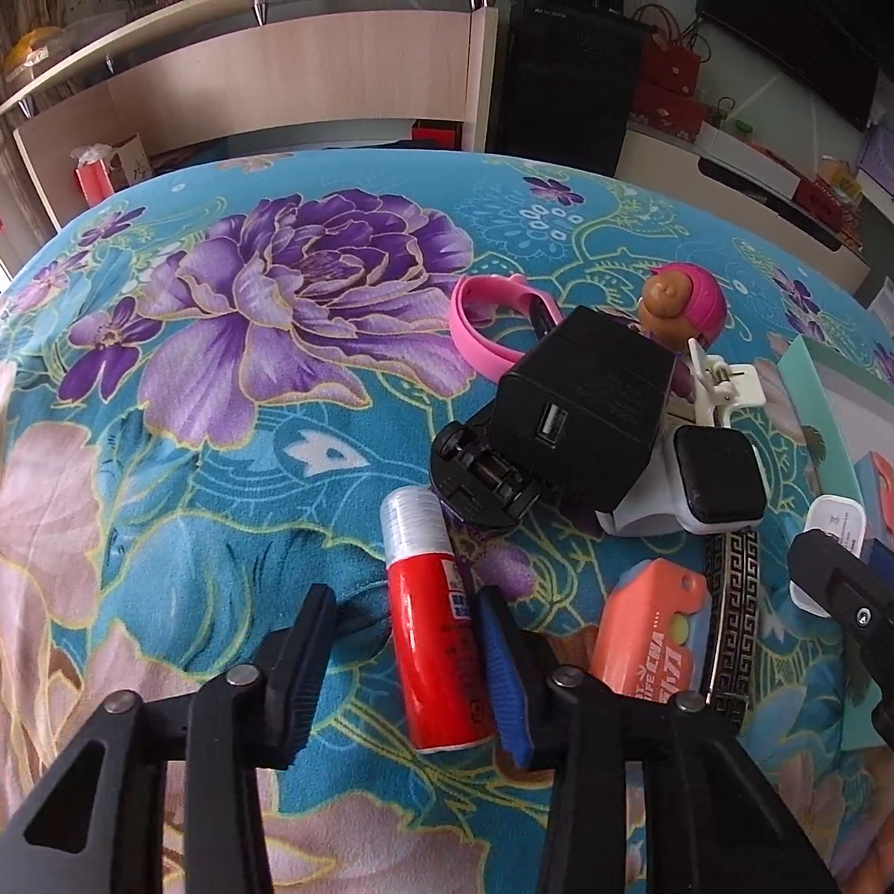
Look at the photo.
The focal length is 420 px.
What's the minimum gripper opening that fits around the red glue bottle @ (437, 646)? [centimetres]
About 2.1 centimetres.
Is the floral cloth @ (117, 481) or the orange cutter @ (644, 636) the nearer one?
the orange cutter
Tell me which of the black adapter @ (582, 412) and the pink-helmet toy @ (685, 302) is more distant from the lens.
the pink-helmet toy
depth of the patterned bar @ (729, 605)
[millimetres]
Estimated at 107 millimetres.
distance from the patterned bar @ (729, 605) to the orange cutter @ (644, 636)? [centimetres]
~4.4 centimetres
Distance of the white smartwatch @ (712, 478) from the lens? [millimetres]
It's roughly 99 millimetres from the lens.
